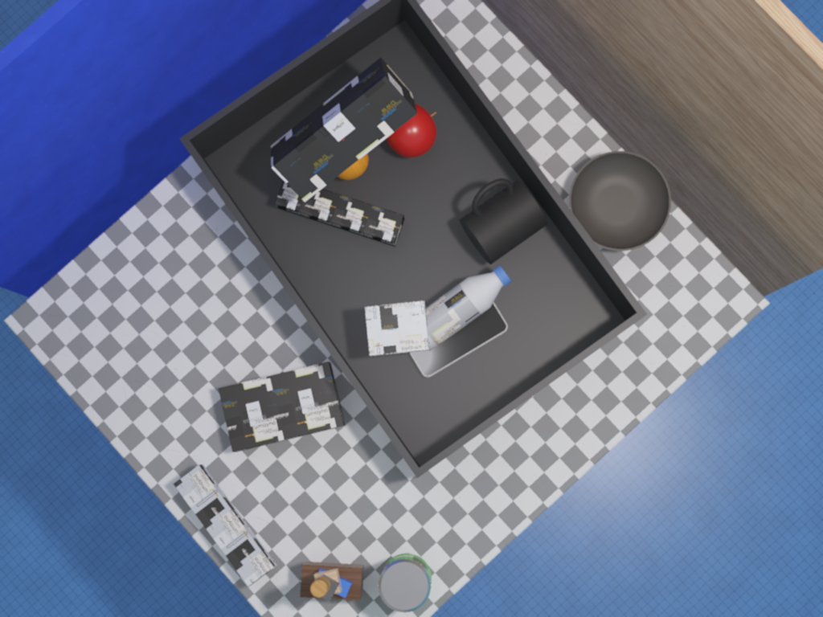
Query: What distance is the can at 405,582 from the camera at? No need to be exact.
Result: About 1.8 meters
Query: camera to the bottle at 463,304 distance pls
No need to be exact.
Result: About 1.9 meters
Query: How far away does the box at 344,214 sit from the point where this was shot? No need to be exact.
Result: About 1.9 meters
